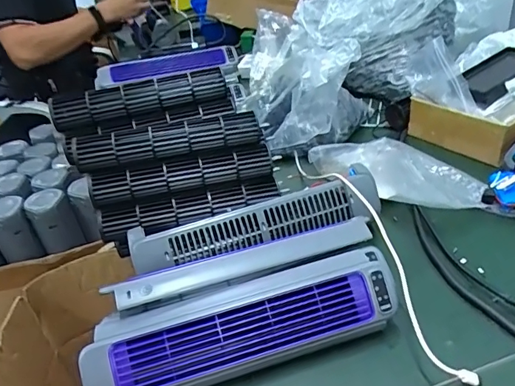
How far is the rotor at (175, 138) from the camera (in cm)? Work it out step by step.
Edge pixels: (67, 158), (260, 128)
Real size ≈ 23.7 cm
Size in the image = √((260 − 67)² + (158 − 128)²) = 195 px
Focal length ≈ 450 px
Depth = focal length × real size ÷ size in the image = 450 × 23.7 ÷ 195 = 54.7 cm
